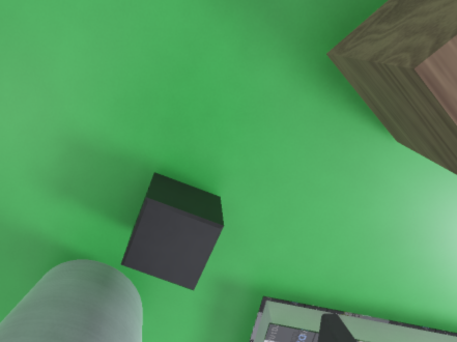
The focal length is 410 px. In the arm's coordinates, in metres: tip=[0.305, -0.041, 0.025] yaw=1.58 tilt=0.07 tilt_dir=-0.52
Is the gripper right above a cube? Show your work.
Cube: pixel (174, 232)
Spot straight below the gripper: (156, 235)
Offset right in the picture ≈ 0.006 m
Offset up in the picture ≈ 0.002 m
Picture right, in the arm's axes = (cos(yaw), sin(yaw)) = (cos(1.58), sin(1.58)) = (-0.009, 1.000)
Picture up, in the arm's axes = (-sin(yaw), cos(yaw)) = (-1.000, -0.009)
Move = offset right * picture right + offset up * picture up = 0.006 * (-0.009, 1.000) + 0.002 * (-1.000, -0.009) = (-0.002, 0.006) m
New position = tip + move = (0.305, -0.041) + (-0.002, 0.006) = (0.303, -0.035) m
Length of the move = sqrt((-0.002)^2 + 0.006^2) = 0.006 m
Lined up (within 0.02 m)? 0.006 < 0.02, so yes
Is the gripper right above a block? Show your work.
Block: pixel (435, 77)
Spot straight below the gripper: (156, 235)
Offset right in the picture ≈ 0.066 m
Offset up in the picture ≈ 0.062 m
Picture right, in the arm's axes = (cos(yaw), sin(yaw)) = (cos(1.58), sin(1.58)) = (-0.009, 1.000)
Picture up, in the arm's axes = (-sin(yaw), cos(yaw)) = (-1.000, -0.009)
Move = offset right * picture right + offset up * picture up = 0.066 * (-0.009, 1.000) + 0.062 * (-1.000, -0.009) = (-0.063, 0.065) m
New position = tip + move = (0.305, -0.041) + (-0.063, 0.065) = (0.242, 0.024) m
Length of the move = sqrt((-0.063)^2 + 0.065^2) = 0.091 m
Lined up (within 0.02 m)? 0.091 >= 0.02, so no
